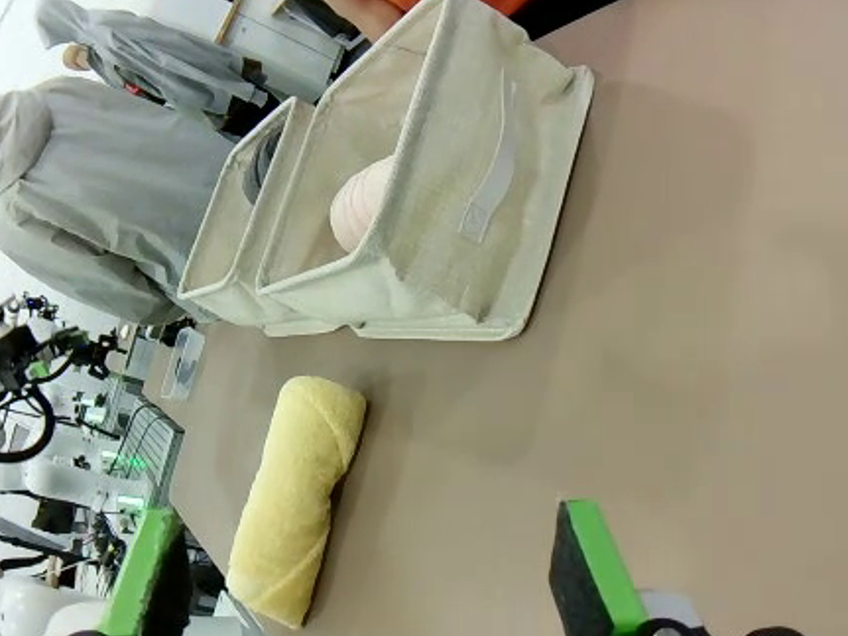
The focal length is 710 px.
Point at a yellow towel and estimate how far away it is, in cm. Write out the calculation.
Pixel: (317, 416)
Edges: (259, 613), (328, 381)
Span in the image = sqrt((328 - 259)^2 + (613 - 381)^2) = 242 px
True span ≈ 21.2 cm
Distance from the camera = focal length * true span / span in the image = 710 * 21.2 / 242 = 62.2 cm
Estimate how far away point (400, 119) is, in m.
0.665
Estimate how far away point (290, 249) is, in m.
0.685
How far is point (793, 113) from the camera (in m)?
0.321
